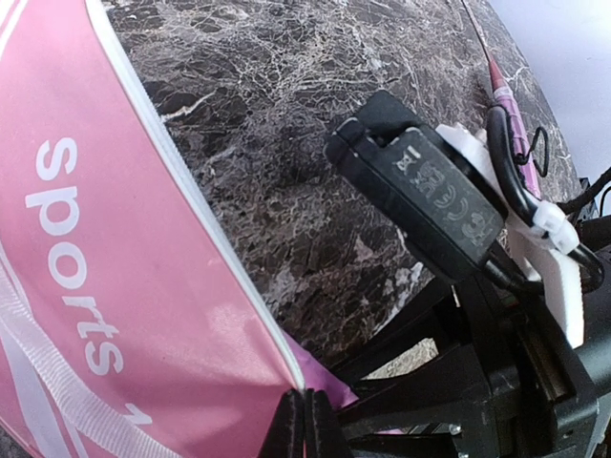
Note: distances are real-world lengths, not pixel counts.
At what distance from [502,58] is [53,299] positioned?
54.4 cm

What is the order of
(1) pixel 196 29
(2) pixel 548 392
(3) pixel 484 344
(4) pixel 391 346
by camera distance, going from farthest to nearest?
1. (1) pixel 196 29
2. (4) pixel 391 346
3. (3) pixel 484 344
4. (2) pixel 548 392

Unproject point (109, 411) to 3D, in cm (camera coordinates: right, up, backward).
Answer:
(-7.3, -7.1, -10.0)

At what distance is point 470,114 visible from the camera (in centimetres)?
27.7

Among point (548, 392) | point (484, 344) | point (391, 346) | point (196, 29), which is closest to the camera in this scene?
point (548, 392)

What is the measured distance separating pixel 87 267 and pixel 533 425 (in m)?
0.146

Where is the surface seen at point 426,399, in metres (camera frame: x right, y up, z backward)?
(0.039, -0.051, -0.086)

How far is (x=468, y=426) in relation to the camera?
77 millimetres

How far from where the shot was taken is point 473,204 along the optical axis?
0.232 ft

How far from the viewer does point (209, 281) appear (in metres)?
0.095

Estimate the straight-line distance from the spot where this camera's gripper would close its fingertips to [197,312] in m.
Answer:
0.044

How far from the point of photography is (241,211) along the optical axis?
0.163 metres

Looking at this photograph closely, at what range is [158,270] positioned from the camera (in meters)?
0.096

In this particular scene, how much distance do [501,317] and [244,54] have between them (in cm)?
19.2

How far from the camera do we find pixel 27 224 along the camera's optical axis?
3.56 inches

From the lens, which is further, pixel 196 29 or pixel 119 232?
pixel 196 29

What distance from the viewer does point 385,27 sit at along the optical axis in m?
0.249

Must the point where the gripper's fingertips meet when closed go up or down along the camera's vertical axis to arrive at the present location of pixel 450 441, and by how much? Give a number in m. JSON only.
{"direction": "down", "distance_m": 0.030}

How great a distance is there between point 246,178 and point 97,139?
0.278ft

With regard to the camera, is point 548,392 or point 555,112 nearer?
point 548,392

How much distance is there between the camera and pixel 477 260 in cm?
7.4

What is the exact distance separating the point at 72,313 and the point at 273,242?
4.01 inches

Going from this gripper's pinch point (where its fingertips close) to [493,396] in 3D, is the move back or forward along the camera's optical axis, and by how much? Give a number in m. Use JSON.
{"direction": "back", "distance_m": 0.024}

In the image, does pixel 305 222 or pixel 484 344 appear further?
pixel 305 222

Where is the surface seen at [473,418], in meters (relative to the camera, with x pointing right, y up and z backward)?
(0.051, -0.054, -0.074)

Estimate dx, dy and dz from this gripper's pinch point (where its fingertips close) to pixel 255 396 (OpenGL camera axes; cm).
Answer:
(-1.6, 0.1, -0.2)

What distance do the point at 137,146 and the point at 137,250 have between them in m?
0.034
